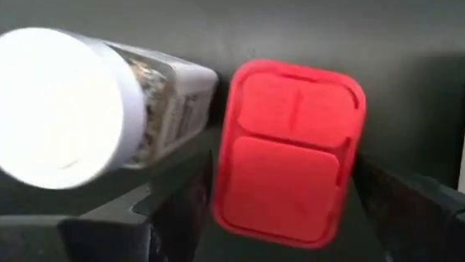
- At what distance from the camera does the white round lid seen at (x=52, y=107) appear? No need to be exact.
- about 8 cm
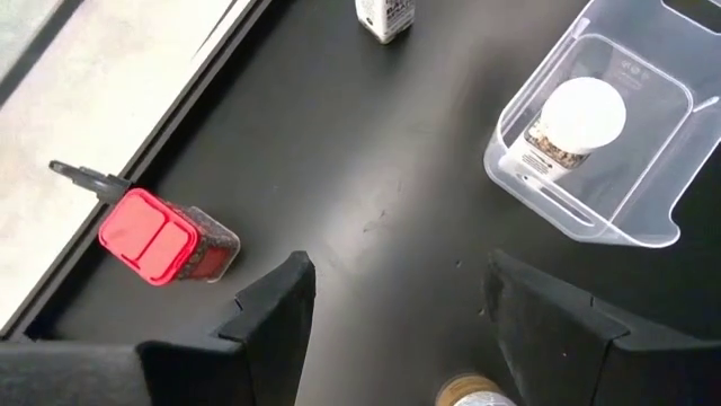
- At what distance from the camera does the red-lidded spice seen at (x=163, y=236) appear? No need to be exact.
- about 27 cm
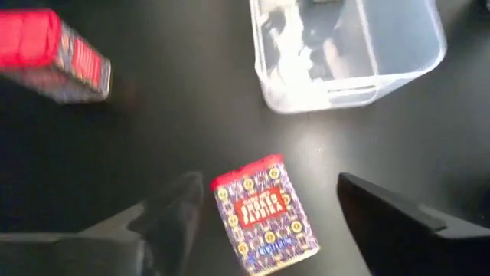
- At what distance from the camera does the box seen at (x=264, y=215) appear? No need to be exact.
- about 19 cm
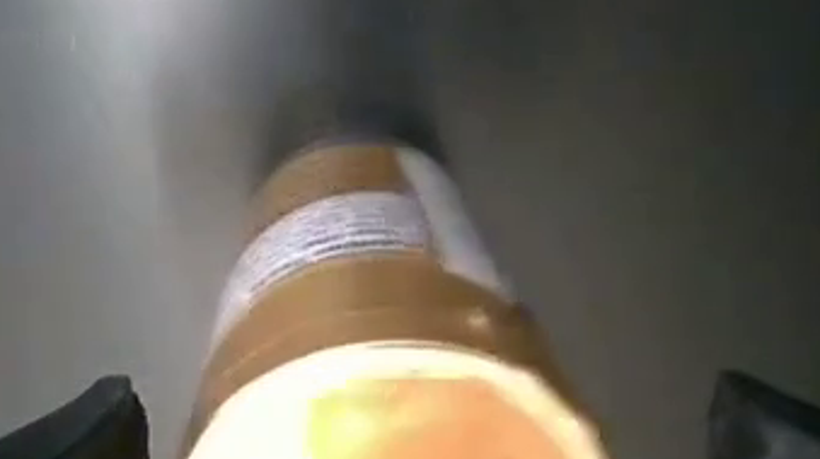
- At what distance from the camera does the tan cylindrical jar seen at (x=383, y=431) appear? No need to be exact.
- about 10 cm
